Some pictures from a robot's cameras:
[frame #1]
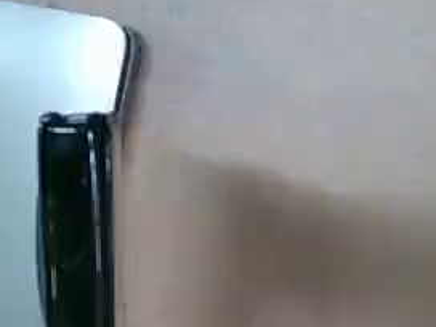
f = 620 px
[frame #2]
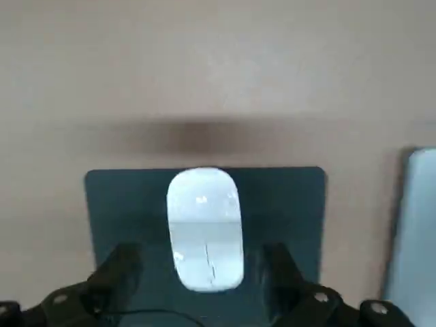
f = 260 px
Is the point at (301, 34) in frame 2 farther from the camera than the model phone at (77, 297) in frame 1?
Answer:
yep
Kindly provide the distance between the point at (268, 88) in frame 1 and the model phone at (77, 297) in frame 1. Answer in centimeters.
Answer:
13.8cm
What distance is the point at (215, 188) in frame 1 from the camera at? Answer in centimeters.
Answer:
22.9cm
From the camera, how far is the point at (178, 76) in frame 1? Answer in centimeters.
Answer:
23.2cm
